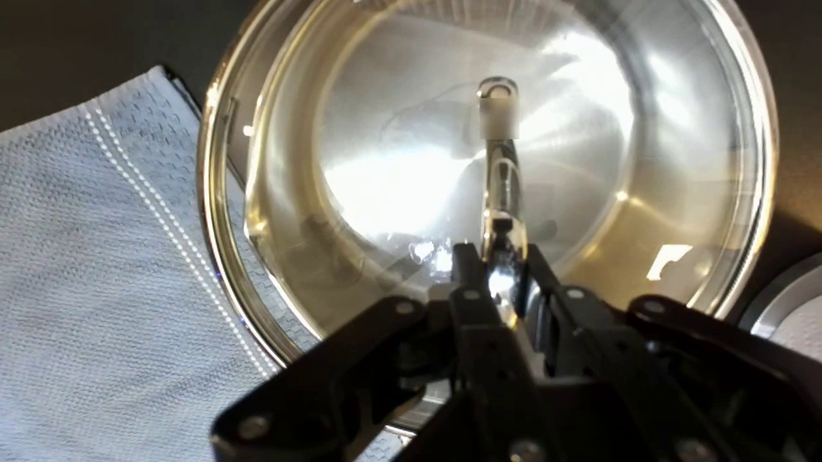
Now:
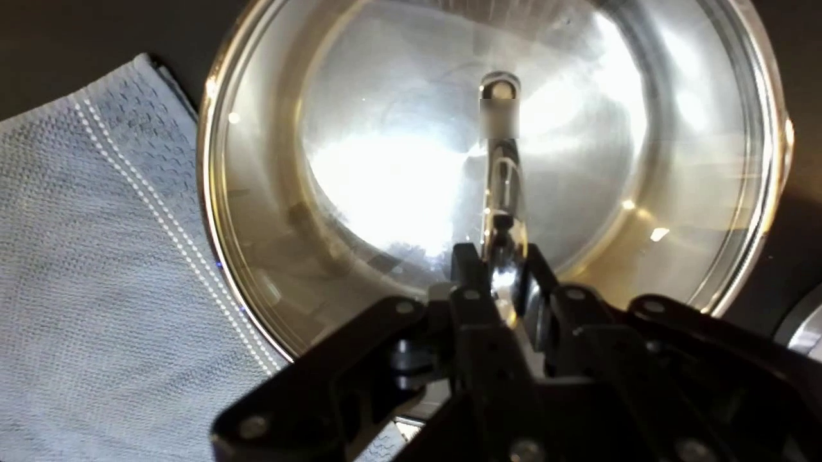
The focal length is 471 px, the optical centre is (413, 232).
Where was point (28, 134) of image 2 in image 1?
[36, 142]
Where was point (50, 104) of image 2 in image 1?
[60, 114]
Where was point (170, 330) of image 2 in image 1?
[170, 339]
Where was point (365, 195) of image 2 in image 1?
[369, 201]
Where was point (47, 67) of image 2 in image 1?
[60, 77]
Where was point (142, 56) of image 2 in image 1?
[157, 68]
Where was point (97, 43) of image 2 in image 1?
[112, 55]
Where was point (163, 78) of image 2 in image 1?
[177, 90]
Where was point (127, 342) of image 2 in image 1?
[124, 352]
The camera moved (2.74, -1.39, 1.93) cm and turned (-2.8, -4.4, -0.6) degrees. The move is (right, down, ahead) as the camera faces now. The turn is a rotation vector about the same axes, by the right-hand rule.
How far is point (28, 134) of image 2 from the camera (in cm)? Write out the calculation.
Match in image 1: (36, 142)
Lens distortion: small
With the camera's turn undone = (36, 142) rotated by (2.8, 4.4, 0.6) degrees = (90, 120)
Disparity in x = 90 - 28 = 62 px
Pixels from centre = 90 - 413 = -323 px
Depth = (focal length * move right - pixels from centre * move ahead) / disparity = (471 * 2.74 - (-323) * 1.93) / 62 = (1290.54 - (-623.39)) / 62 = 1913.93 / 62 = 30.9 cm
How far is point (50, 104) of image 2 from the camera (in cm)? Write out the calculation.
Match in image 1: (60, 114)
Lens distortion: small
With the camera's turn undone = (60, 114) rotated by (2.8, 4.4, 0.6) degrees = (111, 93)
Disparity in x = 111 - 50 = 61 px
Pixels from centre = 111 - 413 = -302 px
Depth = (focal length * move right - pixels from centre * move ahead) / disparity = (471 * 2.74 - (-302) * 1.93) / 61 = (1290.54 - (-582.86)) / 61 = 1873.4 / 61 = 30.7 cm
